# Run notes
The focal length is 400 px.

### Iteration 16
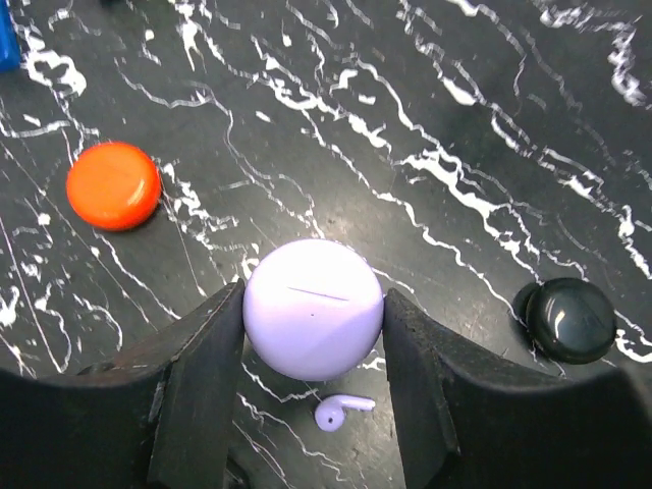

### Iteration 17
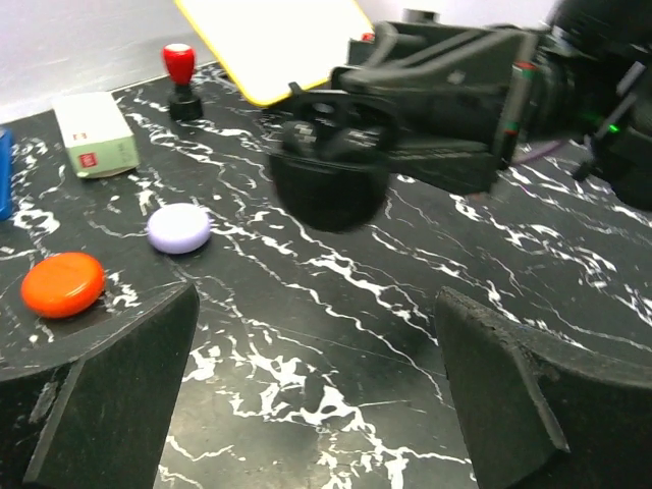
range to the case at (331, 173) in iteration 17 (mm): 135
